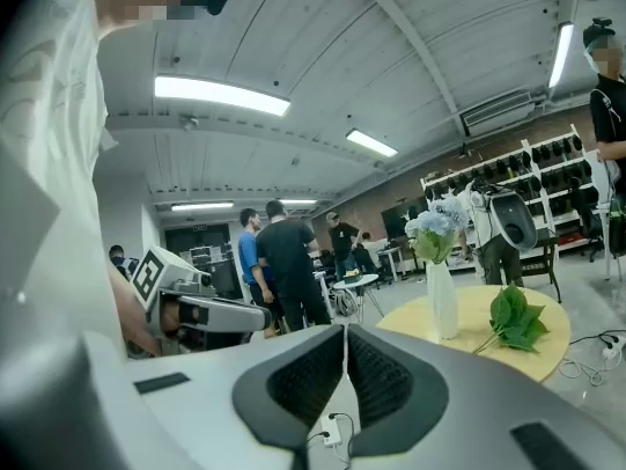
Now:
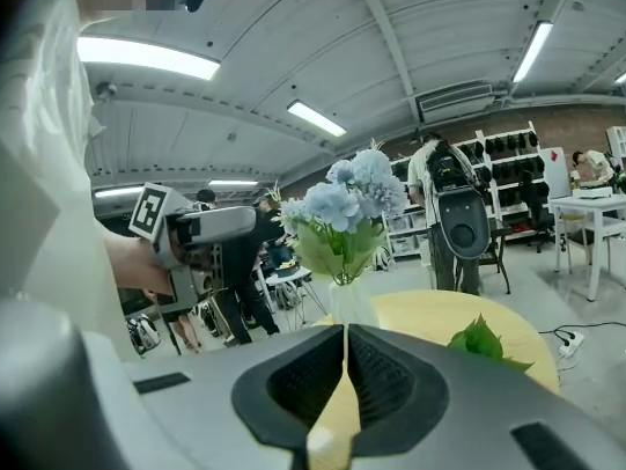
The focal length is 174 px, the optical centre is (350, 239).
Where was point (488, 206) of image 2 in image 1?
[540, 215]
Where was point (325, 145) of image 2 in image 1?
[378, 165]
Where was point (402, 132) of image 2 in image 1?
[449, 147]
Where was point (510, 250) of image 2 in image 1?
[564, 261]
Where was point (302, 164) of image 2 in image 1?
[356, 183]
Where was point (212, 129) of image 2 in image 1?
[278, 155]
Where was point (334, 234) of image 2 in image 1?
[434, 236]
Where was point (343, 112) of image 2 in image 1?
[393, 135]
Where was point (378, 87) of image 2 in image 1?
[424, 108]
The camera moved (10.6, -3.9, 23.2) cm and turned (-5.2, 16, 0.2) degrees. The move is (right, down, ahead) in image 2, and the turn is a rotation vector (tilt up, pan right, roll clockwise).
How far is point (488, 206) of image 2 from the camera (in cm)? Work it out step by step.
Match in image 1: (540, 215)
Lens distortion: too large to triangulate
Depth by eye ≈ 238.1 cm
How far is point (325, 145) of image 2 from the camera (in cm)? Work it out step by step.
Match in image 1: (378, 165)
Lens distortion: too large to triangulate
Depth by eye ≈ 353.5 cm
